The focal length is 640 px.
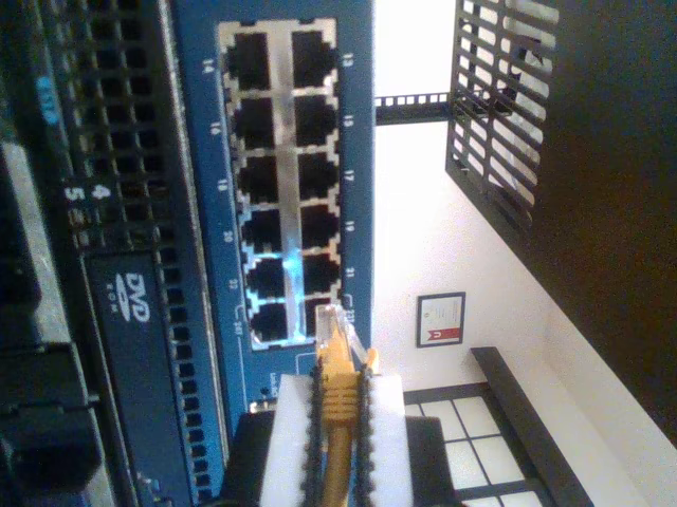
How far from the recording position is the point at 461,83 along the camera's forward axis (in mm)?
561

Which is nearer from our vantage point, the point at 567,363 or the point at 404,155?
the point at 404,155

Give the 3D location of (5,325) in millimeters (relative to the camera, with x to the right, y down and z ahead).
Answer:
(-76, 17, 144)

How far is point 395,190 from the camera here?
3565 mm

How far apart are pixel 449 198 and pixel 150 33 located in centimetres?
358.5

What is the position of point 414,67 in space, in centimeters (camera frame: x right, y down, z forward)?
(28.6, -77.8, 272.3)

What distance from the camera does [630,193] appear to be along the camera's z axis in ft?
1.013

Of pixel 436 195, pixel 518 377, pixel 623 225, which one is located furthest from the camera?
pixel 518 377

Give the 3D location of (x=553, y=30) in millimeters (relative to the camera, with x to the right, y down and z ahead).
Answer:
(119, -127, 371)

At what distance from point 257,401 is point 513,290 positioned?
4.222m

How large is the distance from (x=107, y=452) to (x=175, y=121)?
9.2 cm

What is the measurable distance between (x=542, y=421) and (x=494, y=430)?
0.988 feet

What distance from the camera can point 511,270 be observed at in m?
4.143

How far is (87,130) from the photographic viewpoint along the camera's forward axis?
13.1 cm

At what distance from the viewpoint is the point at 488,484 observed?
377.8cm

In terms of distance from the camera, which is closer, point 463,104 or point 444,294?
point 463,104

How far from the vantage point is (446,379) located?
462.1 centimetres

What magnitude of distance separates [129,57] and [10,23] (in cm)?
2.1

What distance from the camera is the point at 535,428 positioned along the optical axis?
4050 millimetres

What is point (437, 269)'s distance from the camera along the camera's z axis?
4046mm

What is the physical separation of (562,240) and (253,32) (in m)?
0.289

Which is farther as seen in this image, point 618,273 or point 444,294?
point 444,294

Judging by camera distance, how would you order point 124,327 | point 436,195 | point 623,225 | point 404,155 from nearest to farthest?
point 124,327 < point 623,225 < point 404,155 < point 436,195
